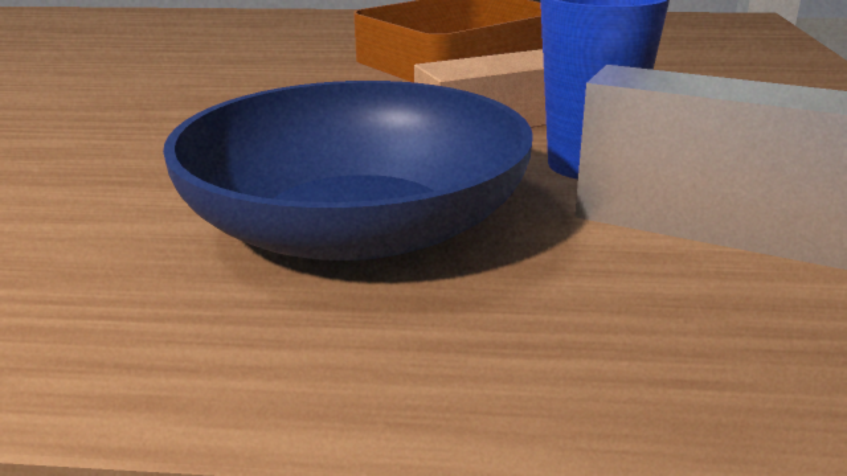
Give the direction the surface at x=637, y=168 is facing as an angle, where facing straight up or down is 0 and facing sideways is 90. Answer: 90 deg
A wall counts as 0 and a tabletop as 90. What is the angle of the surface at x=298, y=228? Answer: 14 deg
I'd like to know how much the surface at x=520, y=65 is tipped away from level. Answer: 2 deg
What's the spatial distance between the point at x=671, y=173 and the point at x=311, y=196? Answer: 7 inches
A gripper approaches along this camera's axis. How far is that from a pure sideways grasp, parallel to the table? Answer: 27 deg
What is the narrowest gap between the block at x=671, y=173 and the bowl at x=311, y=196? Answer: 1 inch
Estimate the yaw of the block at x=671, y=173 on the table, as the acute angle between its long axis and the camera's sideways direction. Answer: 27 deg
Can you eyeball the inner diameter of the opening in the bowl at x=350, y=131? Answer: 6 inches
